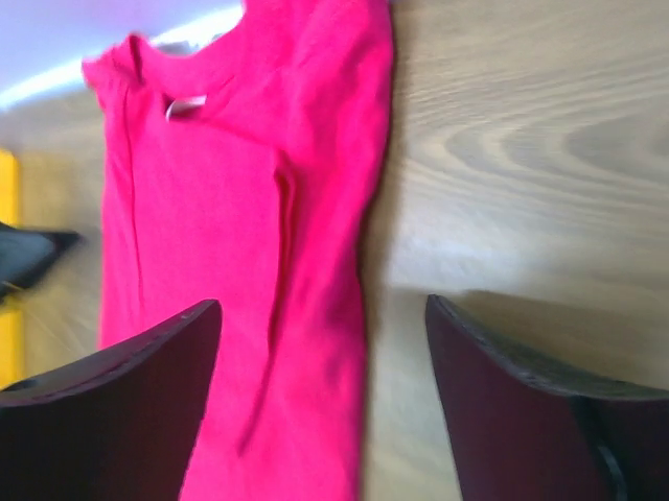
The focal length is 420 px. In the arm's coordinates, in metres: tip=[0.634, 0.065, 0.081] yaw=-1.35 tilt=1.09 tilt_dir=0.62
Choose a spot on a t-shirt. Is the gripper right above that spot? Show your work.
T-shirt: pixel (237, 193)
Where the gripper would land: (377, 302)
Gap right in the picture ~ -0.082 m
Gap up in the picture ~ 0.058 m
Picture right, in the arm's axes = (cos(yaw), sin(yaw)) = (cos(-1.35), sin(-1.35)) = (0.219, -0.976)
Picture up, in the arm's axes = (-sin(yaw), cos(yaw)) = (0.976, 0.219)
Move = gap right * picture right + gap up * picture up = -0.082 * (0.219, -0.976) + 0.058 * (0.976, 0.219) = (0.039, 0.093) m
New position = tip + move = (0.634, 0.065) + (0.039, 0.093) = (0.673, 0.158) m
Length of the move = sqrt(0.039**2 + 0.093**2) = 0.101 m
Lined up (within 0.02 m)? 0.101 >= 0.02, so no
